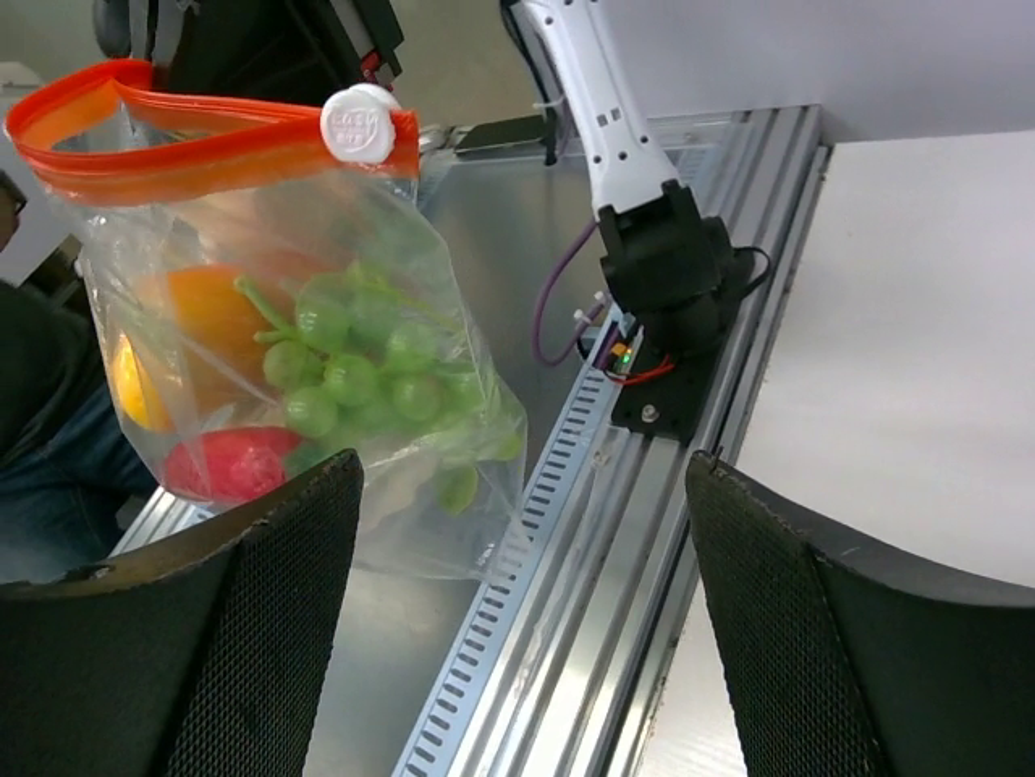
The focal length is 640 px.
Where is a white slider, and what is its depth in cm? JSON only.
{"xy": [359, 123], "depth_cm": 13.5}
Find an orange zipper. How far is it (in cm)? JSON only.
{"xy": [196, 123], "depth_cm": 17.8}
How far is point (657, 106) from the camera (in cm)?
72.7
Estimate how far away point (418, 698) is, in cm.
46.1
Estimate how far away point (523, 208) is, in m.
0.749
